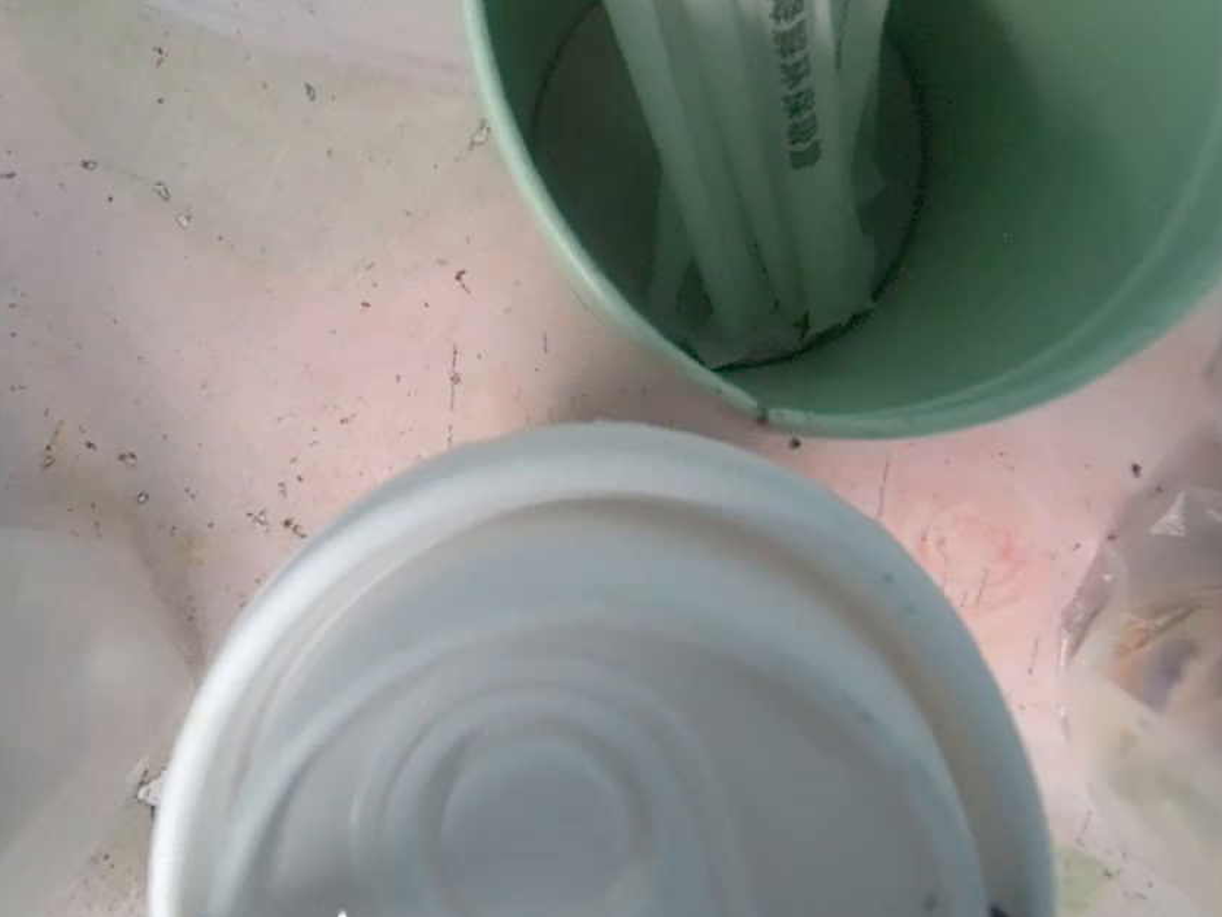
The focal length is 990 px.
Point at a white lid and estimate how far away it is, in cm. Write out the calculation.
Pixel: (597, 698)
Opposite edges: (218, 870), (980, 870)
Apparent span = 980 - 218 = 762 px
True span ~ 6.5 cm
Distance = focal length * true span / apparent span = 990 * 6.5 / 762 = 8.4 cm
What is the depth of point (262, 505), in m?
0.283
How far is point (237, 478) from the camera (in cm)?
28.3
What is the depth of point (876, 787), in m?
0.084
